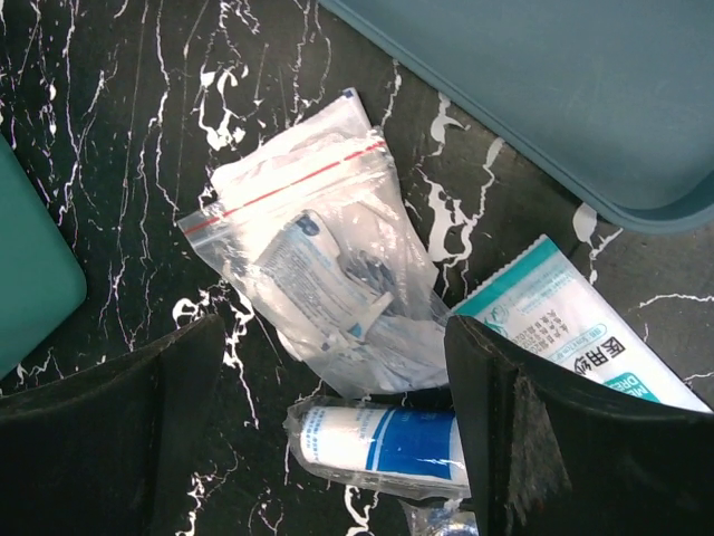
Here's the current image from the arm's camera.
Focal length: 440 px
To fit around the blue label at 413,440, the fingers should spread 3.3 cm.
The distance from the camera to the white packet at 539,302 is 18.3 cm.
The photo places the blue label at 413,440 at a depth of 19.2 cm.
